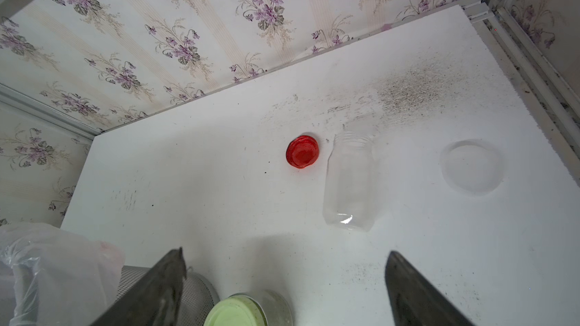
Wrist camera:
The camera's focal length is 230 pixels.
How wide do my fingers need to spread to hold the red lid located at (303, 147) in meters? Just the number. Answer: 0.065
In this picture, how far from the camera is the red lid located at (303, 147) in meters? Just the number. Answer: 0.446
Can you estimate how far the red lid located at (303, 147) is from the pale green lid located at (235, 320) in meters? Just the number. Answer: 0.269
